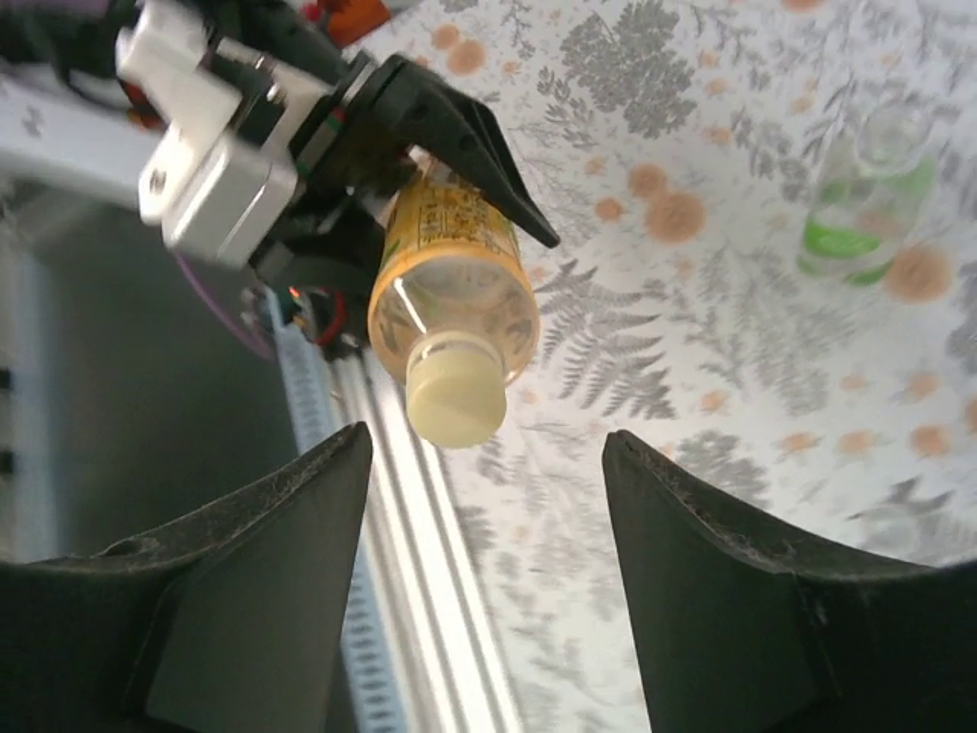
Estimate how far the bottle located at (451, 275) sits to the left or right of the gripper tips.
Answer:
Just about 1.3 cm to the left.
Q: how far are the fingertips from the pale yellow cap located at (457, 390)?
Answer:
Around 4.2 cm to the pale yellow cap located at (457, 390).
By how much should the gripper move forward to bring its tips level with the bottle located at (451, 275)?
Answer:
Looks like 7.9 cm.
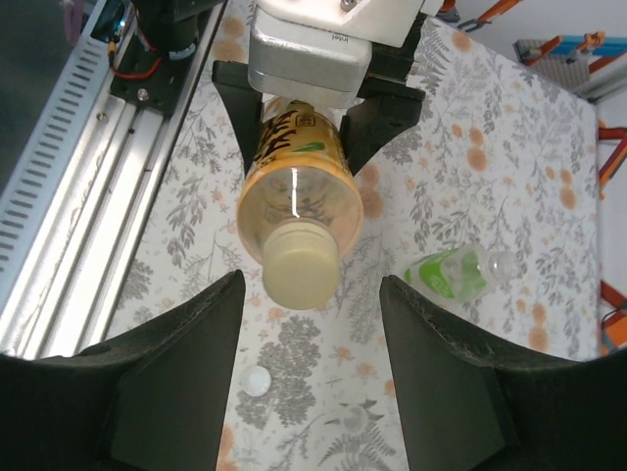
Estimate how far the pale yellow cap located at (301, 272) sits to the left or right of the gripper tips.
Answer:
Just about 0.4 cm to the left.
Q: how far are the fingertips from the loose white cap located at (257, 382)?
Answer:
Around 31.0 cm to the loose white cap located at (257, 382).
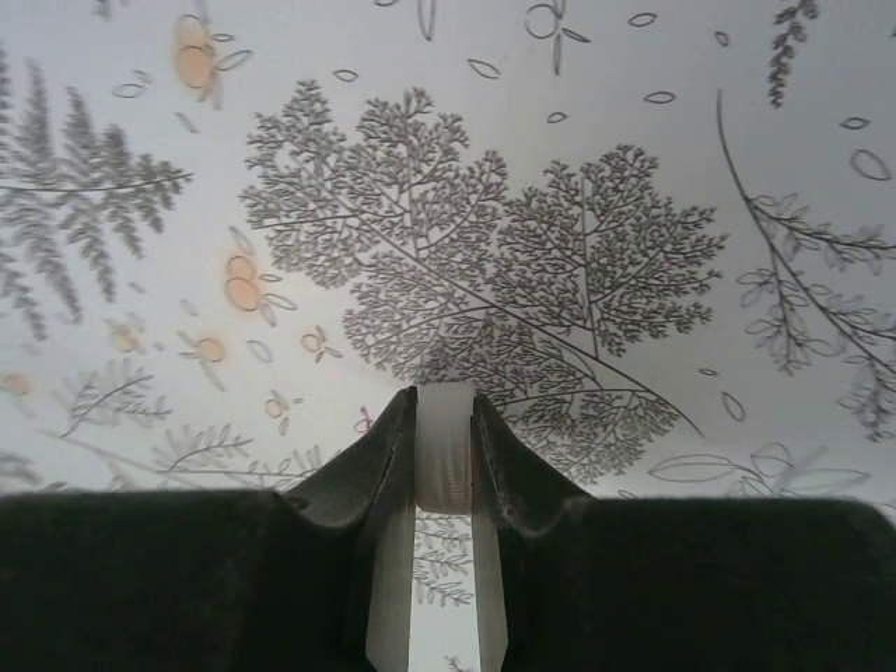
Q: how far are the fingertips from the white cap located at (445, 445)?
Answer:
Around 1.8 cm to the white cap located at (445, 445).
